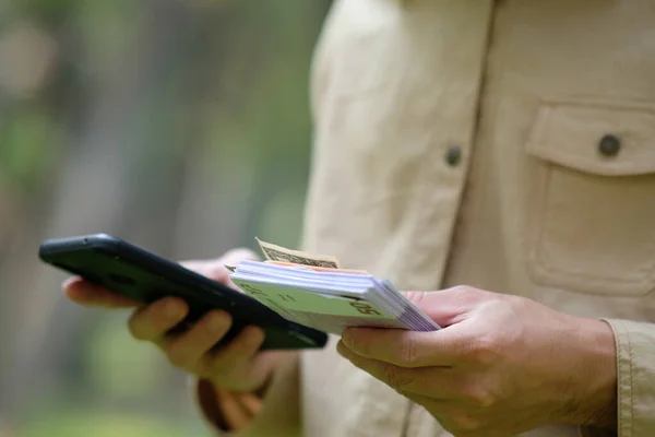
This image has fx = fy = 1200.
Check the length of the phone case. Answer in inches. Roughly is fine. 6 inches
